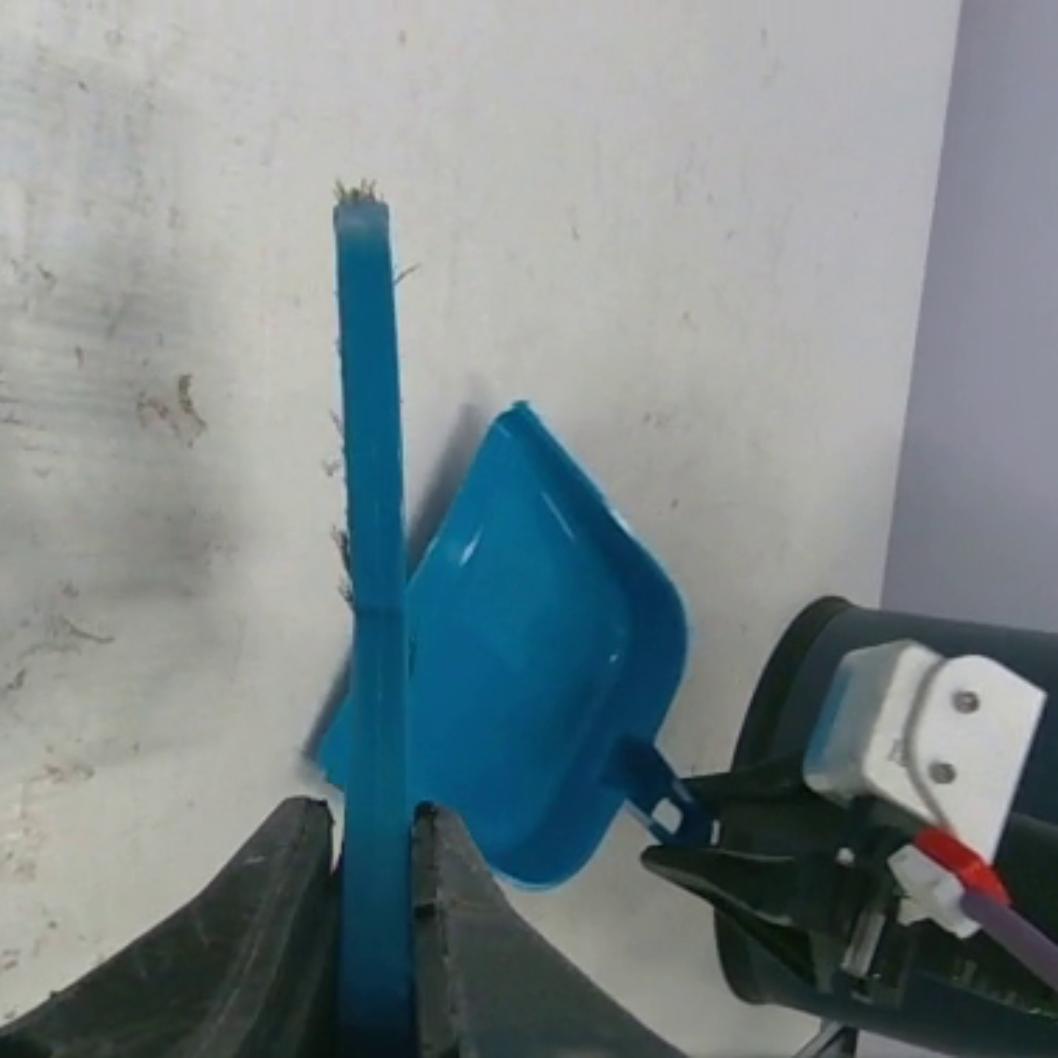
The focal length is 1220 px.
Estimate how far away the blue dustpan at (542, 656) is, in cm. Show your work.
True size ≈ 15.8 cm
Edge pixels: (517, 407), (566, 877)
Apparent size = √((566 − 517)² + (877 − 407)²) = 473 px
Depth = focal length × true size ÷ apparent size = 1220 × 15.8 ÷ 473 = 40.8 cm
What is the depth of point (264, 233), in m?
0.296
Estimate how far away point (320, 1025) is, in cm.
10.8
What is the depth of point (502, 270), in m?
0.380
